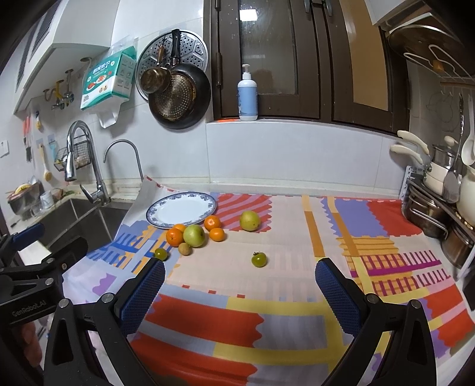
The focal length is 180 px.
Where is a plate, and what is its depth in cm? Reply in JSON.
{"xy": [187, 208], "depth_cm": 54.9}
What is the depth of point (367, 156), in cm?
48.1
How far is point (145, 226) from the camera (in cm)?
46.7
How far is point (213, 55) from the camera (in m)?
0.462
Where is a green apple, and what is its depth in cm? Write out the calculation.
Position in the image: (193, 235)
Edge pixels: (185, 228), (203, 242)
Apparent span = sqrt((203 - 185)**2 + (242 - 228)**2) = 23 px
Actual span ~ 4.9 cm
Depth = focal length * actual span / apparent span = 180 * 4.9 / 23 = 38.3 cm
